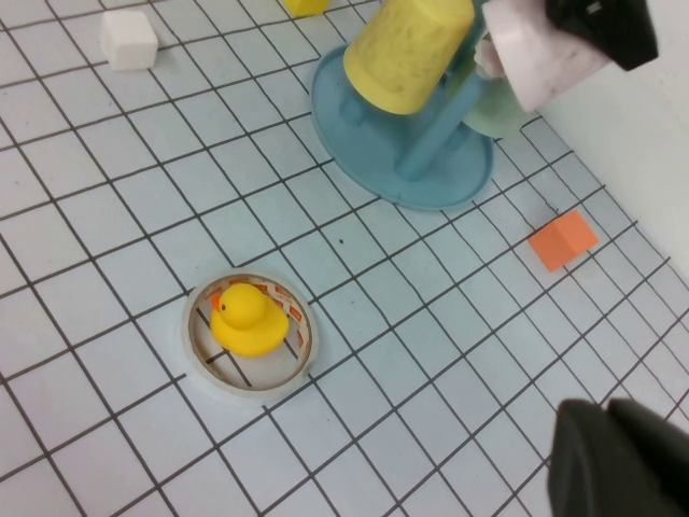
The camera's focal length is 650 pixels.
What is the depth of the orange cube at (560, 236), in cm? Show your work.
Actual size ≈ 3.8 cm
Opposite edges: (551, 222), (575, 257)
Apparent size = √((575 − 551)² + (257 − 222)²) = 42 px
Depth = focal length × actual size ÷ apparent size = 650 × 3.8 ÷ 42 = 58.8 cm
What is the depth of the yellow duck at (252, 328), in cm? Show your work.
Actual size ≈ 5.1 cm
Opposite edges: (219, 295), (273, 349)
Apparent size = √((273 − 219)² + (349 − 295)²) = 76 px
Depth = focal length × actual size ÷ apparent size = 650 × 5.1 ÷ 76 = 43.6 cm
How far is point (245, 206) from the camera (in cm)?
49.3
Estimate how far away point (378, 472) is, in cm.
43.8
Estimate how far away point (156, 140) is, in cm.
48.7
